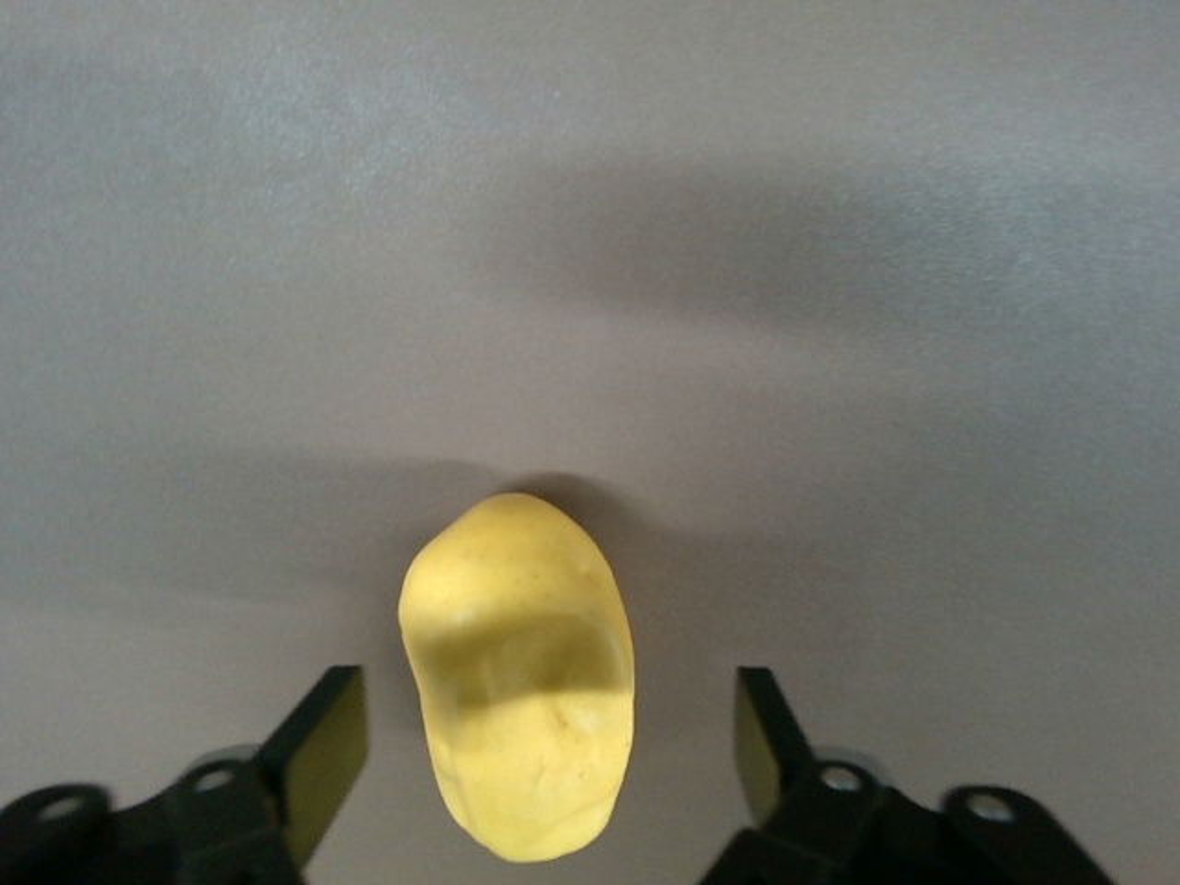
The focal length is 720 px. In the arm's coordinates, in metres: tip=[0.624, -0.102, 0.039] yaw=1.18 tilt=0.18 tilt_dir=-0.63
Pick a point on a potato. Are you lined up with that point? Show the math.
Potato: at (522, 672)
Where the gripper would land: (550, 720)
Offset right in the picture ≈ -0.004 m
Offset up in the picture ≈ 0.020 m
Picture right, in the arm's axes = (cos(yaw), sin(yaw)) = (cos(1.18), sin(1.18)) = (0.381, 0.925)
Picture up, in the arm's axes = (-sin(yaw), cos(yaw)) = (-0.925, 0.381)
Move = offset right × picture right + offset up × picture up = -0.004 × (0.381, 0.925) + 0.020 × (-0.925, 0.381) = (-0.020, 0.004) m
Goal = tip + move = (0.624, -0.102) + (-0.020, 0.004) = (0.604, -0.098) m
Distance to move = √((-0.020)² + 0.004²) = 0.02040 m
Lined up (within 0.02 m)? 0.02040 ≥ 0.02, so no
